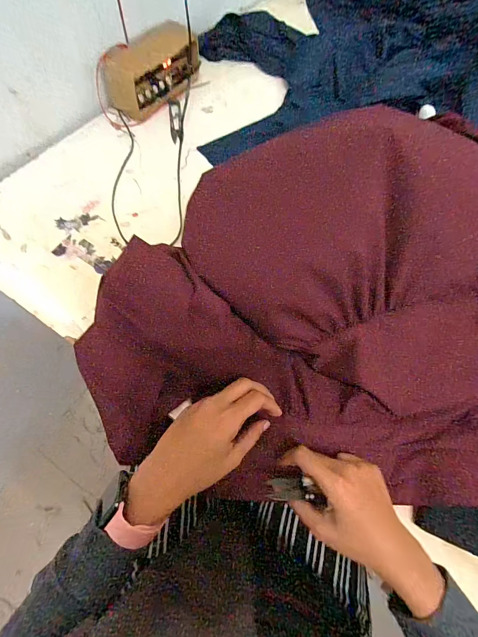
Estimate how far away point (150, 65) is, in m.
0.540
